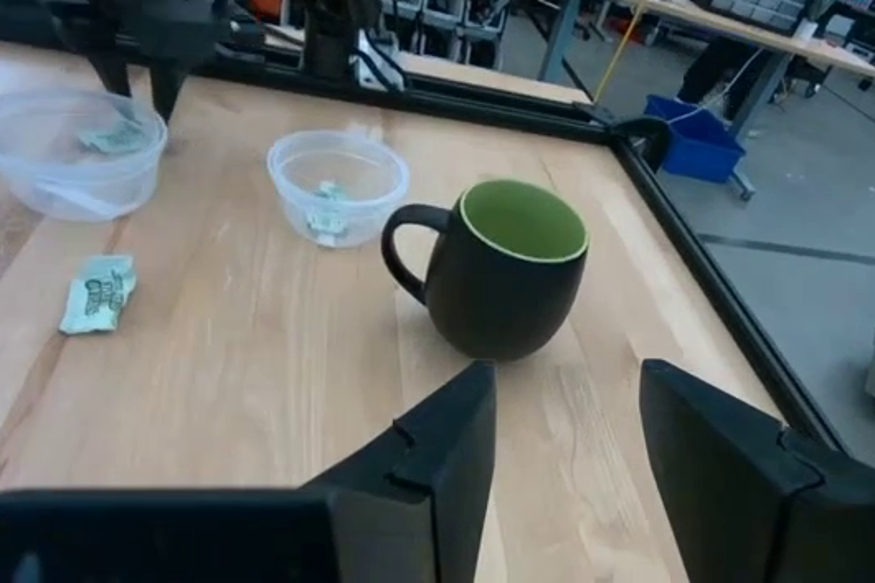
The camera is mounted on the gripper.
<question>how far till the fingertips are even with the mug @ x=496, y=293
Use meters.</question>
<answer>The mug @ x=496, y=293: 0.199 meters.</answer>
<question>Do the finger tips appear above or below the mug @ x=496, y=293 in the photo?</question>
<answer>In the photo, the finger tips are below the mug @ x=496, y=293.</answer>
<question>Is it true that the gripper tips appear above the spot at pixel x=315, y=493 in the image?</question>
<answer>Yes.</answer>
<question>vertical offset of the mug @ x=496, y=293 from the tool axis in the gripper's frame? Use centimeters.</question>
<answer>It's 5.8 centimeters down in the gripper's frame.</answer>
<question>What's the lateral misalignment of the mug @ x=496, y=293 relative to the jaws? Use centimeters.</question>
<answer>Maybe 2.2 centimeters left.</answer>
